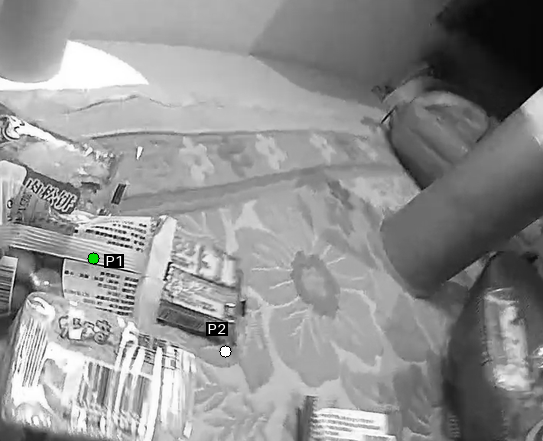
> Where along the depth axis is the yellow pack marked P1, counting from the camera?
Roughly 188 millimetres from the viewpoint.
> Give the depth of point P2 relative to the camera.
I'd estimate 241 millimetres.
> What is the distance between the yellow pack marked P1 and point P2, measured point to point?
Roughly 91 millimetres.
